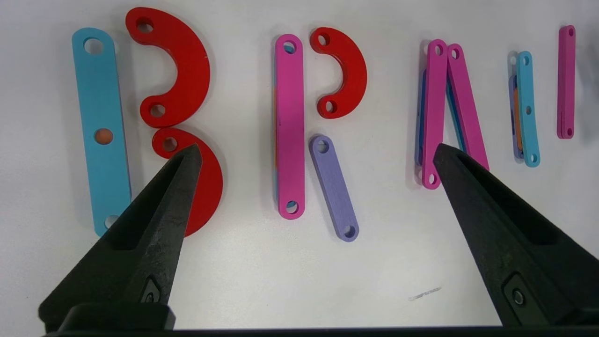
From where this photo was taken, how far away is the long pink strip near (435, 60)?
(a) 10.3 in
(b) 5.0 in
a

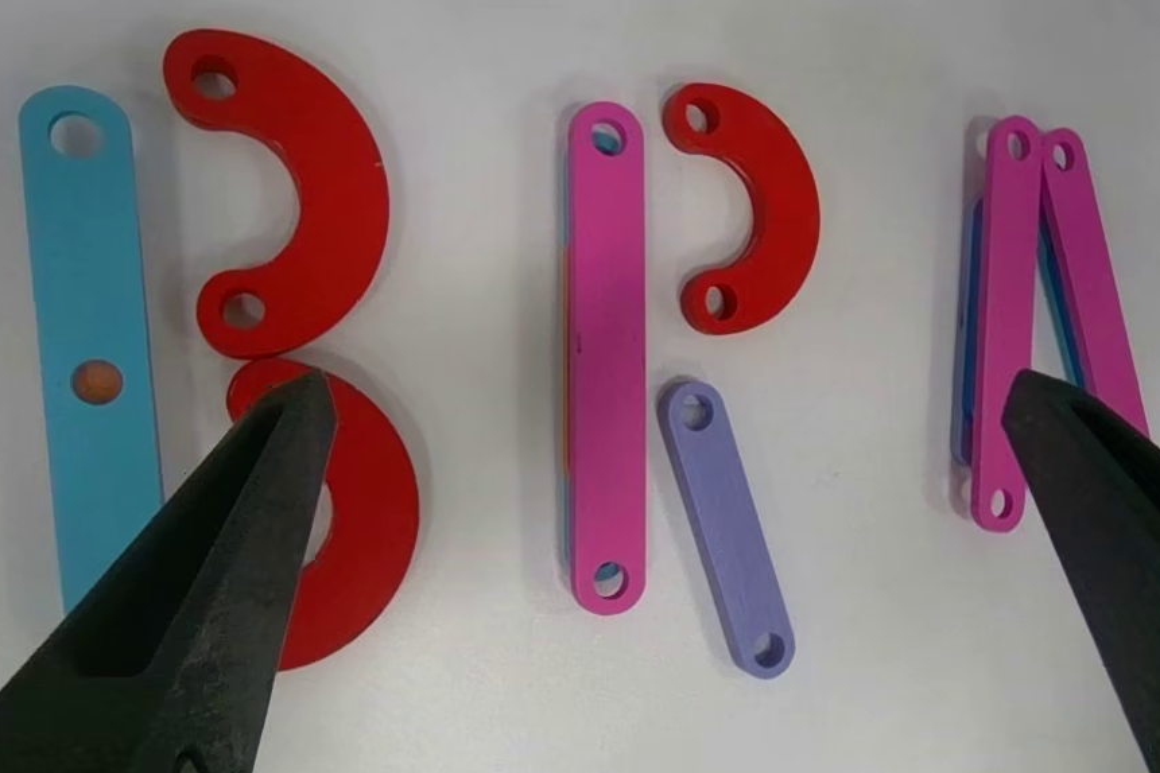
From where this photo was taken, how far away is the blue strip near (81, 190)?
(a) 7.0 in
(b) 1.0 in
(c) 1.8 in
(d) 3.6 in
a

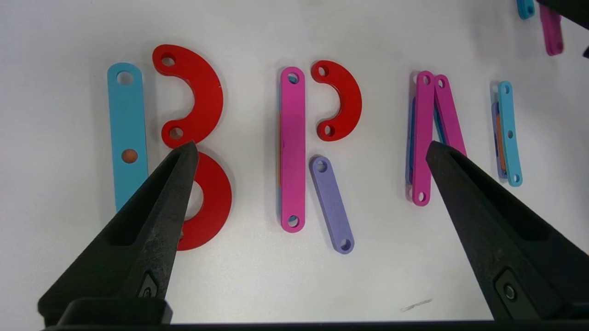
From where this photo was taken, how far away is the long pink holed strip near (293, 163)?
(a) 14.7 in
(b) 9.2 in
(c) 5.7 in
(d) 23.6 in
b

